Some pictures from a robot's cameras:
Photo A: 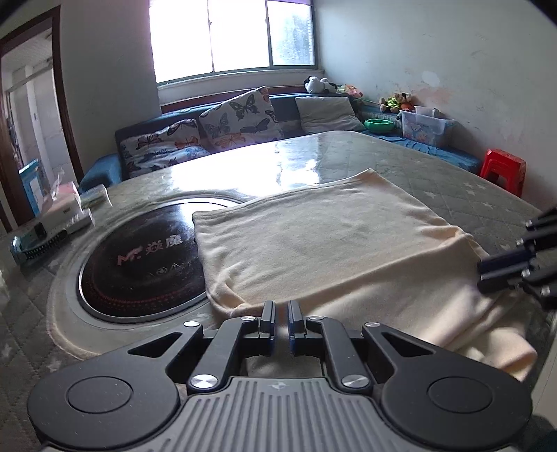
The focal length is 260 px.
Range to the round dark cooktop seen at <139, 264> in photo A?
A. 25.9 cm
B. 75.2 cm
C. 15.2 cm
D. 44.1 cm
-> A.
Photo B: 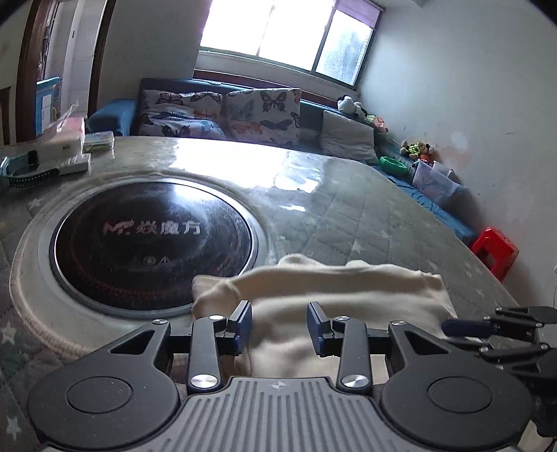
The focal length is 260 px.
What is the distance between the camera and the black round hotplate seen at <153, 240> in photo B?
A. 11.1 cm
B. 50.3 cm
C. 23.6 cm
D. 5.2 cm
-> C.
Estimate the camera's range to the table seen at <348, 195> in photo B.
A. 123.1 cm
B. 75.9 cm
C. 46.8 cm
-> C.
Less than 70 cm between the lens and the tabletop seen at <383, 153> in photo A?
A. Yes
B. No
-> A.
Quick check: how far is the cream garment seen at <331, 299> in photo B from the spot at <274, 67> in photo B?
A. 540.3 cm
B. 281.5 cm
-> B.
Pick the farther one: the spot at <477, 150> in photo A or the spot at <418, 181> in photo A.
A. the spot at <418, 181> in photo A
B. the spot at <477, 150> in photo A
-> B.
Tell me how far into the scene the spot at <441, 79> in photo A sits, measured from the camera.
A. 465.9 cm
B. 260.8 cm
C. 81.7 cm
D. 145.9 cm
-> D.
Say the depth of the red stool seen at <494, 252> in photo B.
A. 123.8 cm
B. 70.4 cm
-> A.
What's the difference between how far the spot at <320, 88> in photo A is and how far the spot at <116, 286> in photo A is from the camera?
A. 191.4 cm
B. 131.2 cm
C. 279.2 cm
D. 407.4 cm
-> A.
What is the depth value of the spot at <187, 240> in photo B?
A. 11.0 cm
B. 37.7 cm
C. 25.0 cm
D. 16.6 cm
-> C.
